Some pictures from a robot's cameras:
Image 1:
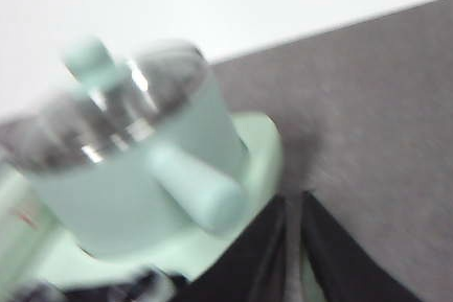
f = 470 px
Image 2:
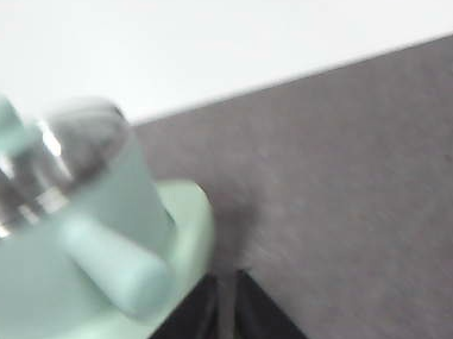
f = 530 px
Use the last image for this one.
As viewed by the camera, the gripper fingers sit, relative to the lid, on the right.
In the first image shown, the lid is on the left.
